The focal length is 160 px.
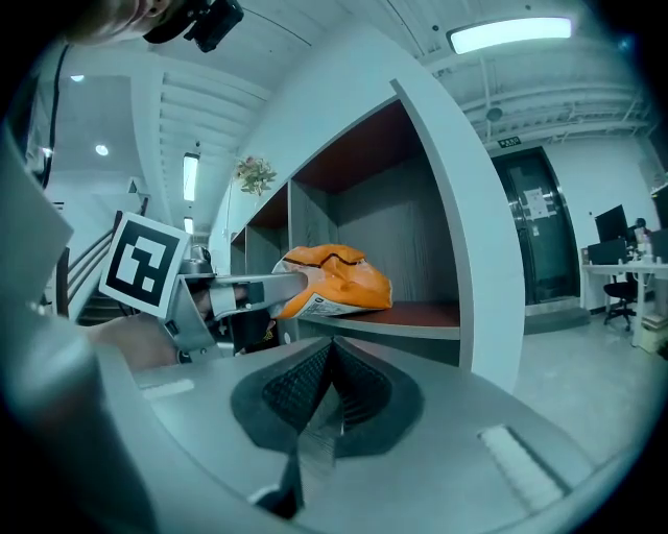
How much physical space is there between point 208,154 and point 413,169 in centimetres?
276.5

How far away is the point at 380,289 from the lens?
0.694 ft

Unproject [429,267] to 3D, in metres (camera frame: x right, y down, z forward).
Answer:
(0.158, 0.006, 0.240)

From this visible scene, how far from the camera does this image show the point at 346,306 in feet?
0.603

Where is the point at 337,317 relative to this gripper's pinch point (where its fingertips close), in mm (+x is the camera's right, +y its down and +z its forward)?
(11, 19, 99)

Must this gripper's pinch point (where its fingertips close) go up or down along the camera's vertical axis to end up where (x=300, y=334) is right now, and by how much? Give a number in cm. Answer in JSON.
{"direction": "down", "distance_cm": 7.6}

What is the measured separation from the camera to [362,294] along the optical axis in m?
0.193

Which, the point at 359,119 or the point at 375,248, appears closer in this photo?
the point at 359,119

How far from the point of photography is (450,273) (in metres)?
0.217

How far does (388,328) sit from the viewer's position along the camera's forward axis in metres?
0.154

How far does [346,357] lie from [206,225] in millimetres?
4994

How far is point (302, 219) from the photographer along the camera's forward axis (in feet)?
1.027

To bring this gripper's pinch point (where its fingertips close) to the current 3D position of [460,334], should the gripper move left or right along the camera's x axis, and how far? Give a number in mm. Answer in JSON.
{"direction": "right", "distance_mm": 115}

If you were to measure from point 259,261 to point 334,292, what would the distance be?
0.454m

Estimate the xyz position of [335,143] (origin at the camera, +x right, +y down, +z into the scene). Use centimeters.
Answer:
(0.1, -19.9, 22.3)

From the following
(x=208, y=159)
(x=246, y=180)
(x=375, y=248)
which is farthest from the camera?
(x=208, y=159)

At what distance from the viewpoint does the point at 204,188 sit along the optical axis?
7.432 feet

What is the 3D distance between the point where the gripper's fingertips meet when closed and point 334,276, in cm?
8.8

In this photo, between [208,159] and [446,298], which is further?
[208,159]

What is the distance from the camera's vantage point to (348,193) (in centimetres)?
36.4

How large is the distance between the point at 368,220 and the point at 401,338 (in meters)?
0.245

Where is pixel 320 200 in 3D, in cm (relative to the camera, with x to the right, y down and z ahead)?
(-3.3, -15.1, 36.0)

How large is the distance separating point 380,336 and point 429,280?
0.148 metres

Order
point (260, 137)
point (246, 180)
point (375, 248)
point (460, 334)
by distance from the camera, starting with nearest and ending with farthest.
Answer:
1. point (460, 334)
2. point (375, 248)
3. point (246, 180)
4. point (260, 137)

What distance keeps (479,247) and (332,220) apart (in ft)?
1.001

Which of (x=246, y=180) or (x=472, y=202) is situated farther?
(x=246, y=180)

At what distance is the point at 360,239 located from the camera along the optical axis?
0.340 meters
